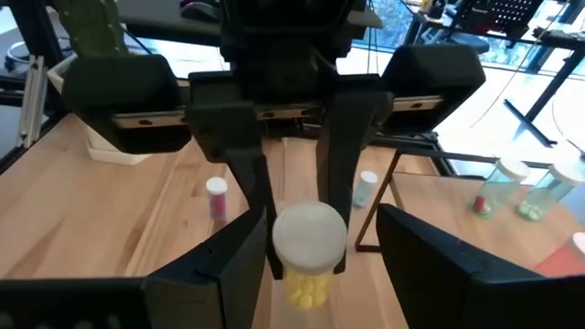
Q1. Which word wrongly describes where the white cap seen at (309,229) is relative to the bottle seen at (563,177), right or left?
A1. right

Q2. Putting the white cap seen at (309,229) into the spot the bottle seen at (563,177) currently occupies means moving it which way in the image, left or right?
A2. right

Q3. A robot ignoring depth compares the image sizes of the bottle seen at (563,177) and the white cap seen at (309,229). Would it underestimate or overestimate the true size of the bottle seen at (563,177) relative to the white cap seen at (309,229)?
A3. underestimate

